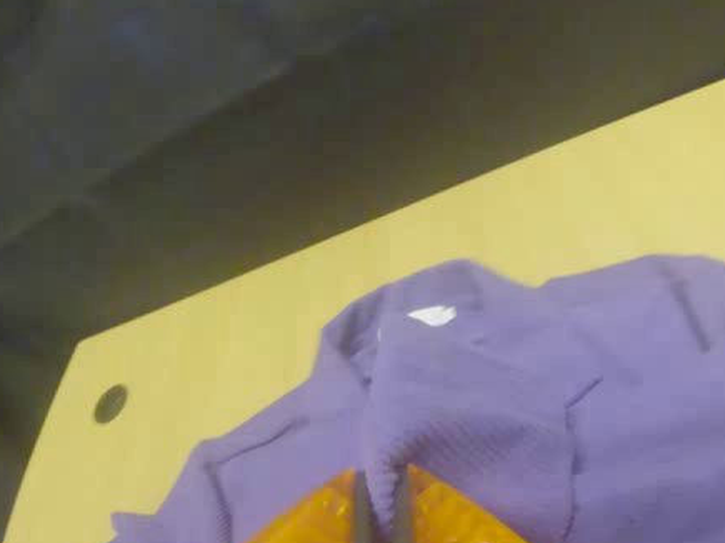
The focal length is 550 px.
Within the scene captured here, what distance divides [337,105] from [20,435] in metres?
0.866

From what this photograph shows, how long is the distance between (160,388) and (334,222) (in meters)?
0.266

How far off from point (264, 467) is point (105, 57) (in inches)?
16.46

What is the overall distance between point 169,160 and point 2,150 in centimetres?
20.9

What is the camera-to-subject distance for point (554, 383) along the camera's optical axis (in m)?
0.265

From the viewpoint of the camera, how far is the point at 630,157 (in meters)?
0.413

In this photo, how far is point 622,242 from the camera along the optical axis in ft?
1.171

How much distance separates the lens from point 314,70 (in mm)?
434

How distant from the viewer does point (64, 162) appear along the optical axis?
498 mm

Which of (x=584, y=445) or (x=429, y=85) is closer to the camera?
(x=584, y=445)

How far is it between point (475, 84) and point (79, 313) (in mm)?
605

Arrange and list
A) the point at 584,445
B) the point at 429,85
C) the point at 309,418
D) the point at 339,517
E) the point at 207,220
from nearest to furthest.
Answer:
the point at 339,517
the point at 584,445
the point at 309,418
the point at 429,85
the point at 207,220

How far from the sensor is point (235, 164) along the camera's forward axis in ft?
1.652

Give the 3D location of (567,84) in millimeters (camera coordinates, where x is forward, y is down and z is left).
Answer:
(438, -194, -188)

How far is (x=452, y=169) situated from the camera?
50.7cm

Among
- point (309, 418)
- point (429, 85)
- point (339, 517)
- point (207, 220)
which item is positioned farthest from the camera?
point (207, 220)

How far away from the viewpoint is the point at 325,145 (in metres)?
0.489

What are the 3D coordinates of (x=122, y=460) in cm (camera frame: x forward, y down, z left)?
(45.0, 20.8, 23.1)

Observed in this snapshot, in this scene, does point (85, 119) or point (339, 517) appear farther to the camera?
point (85, 119)

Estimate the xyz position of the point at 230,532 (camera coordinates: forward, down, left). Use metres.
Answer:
(0.310, 0.197, 0.088)

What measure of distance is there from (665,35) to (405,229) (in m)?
0.330

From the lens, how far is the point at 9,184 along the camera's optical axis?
0.516m

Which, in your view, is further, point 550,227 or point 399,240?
point 399,240
